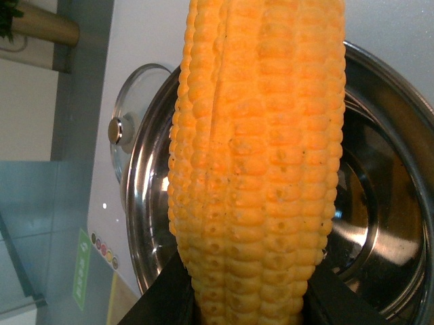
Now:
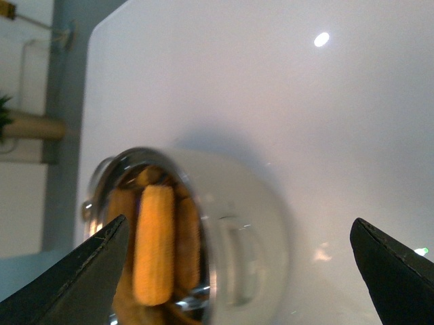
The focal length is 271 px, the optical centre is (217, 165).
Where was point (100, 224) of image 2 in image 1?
[156, 157]
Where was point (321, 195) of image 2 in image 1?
out of view
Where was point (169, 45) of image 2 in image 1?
out of view
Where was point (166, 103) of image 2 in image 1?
out of view
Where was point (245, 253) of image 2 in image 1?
out of view
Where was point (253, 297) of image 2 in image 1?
out of view
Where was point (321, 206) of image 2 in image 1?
out of view
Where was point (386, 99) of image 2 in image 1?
out of view
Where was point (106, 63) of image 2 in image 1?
out of view
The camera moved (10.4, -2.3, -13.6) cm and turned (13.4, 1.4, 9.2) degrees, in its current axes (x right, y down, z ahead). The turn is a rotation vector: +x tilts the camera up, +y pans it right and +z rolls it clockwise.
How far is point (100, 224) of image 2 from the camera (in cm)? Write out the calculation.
In image 1: (156, 157)
Lens distortion: small
Corrected for the turn = (156, 157) rotated by (-13.4, -1.4, -9.2) degrees = (152, 232)
Disparity in x = 152 - 100 = 52 px
Pixels from centre = 152 - 217 = -65 px
Depth = (focal length × move right - pixels from centre × move ahead) / disparity = (271 × 10.4 - (-65) × (-13.6)) / 52 = (2818.4 - 884) / 52 = 1934.4 / 52 = 37.2 cm
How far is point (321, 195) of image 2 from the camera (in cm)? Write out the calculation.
In image 1: out of view, so can't triangulate
Depth by eye ≈ 30.3 cm
